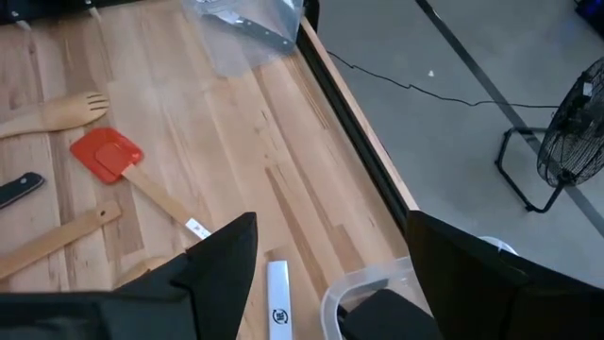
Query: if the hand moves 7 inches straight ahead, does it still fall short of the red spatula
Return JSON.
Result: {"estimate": true}
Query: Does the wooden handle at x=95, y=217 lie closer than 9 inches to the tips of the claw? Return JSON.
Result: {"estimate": false}
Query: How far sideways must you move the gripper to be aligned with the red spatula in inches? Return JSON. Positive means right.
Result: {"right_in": -11.3}
